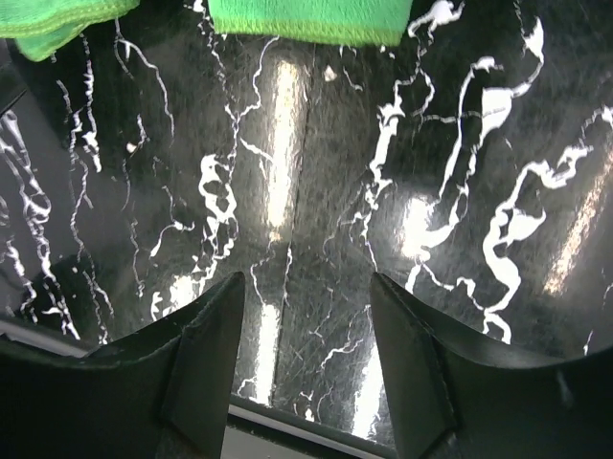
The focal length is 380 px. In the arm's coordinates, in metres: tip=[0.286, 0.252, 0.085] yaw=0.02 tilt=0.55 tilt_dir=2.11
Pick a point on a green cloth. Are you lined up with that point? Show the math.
Green cloth: at (356, 23)
Going straight down, the gripper lands at: (346, 217)
Error right in the image: about 0.011 m
Error up in the image: about 0.094 m
Image right, in the arm's axes = (cos(yaw), sin(yaw)) = (cos(0.02), sin(0.02)) = (1.000, 0.020)
Image up, in the arm's axes = (-sin(yaw), cos(yaw)) = (-0.020, 1.000)
Move = error right * image right + error up * image up = 0.011 * (1.000, 0.020) + 0.094 * (-0.020, 1.000) = (0.009, 0.094) m
Goal = tip + move = (0.286, 0.252) + (0.009, 0.094) = (0.295, 0.346) m
Distance to move = sqrt(0.009^2 + 0.094^2) = 0.094 m
Lined up (within 0.02 m)? 0.094 >= 0.02, so no
